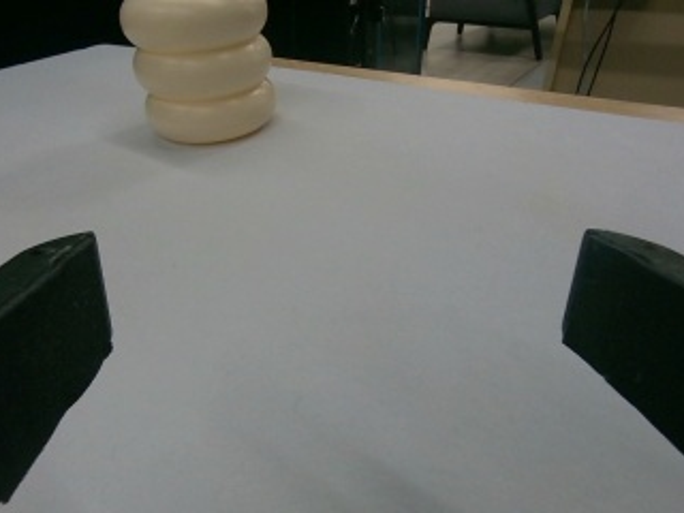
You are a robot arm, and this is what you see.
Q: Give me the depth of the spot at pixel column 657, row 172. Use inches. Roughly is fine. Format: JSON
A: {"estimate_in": 11}
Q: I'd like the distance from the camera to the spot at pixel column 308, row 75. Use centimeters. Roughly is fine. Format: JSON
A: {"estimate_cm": 48}
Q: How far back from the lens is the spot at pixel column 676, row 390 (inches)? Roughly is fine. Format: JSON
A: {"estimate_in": 3}
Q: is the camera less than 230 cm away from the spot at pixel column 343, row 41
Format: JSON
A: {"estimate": true}
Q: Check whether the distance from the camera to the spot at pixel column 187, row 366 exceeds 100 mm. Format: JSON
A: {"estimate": true}
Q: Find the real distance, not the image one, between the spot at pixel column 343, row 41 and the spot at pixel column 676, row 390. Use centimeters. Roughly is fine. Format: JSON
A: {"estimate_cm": 164}
